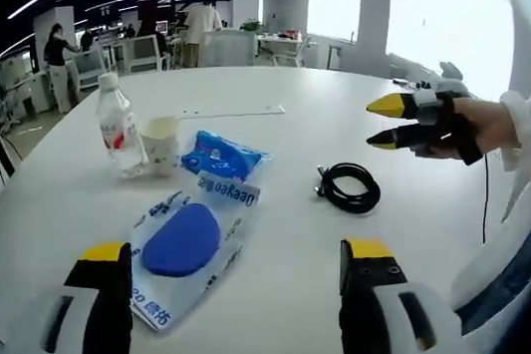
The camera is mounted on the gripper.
### Going by the photo, to move the plastic bottle to where the smaller blue packet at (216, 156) is, would you go right or left?
right

### Which way must the paper cup move to be centred horizontally in the photo, right or left?
right

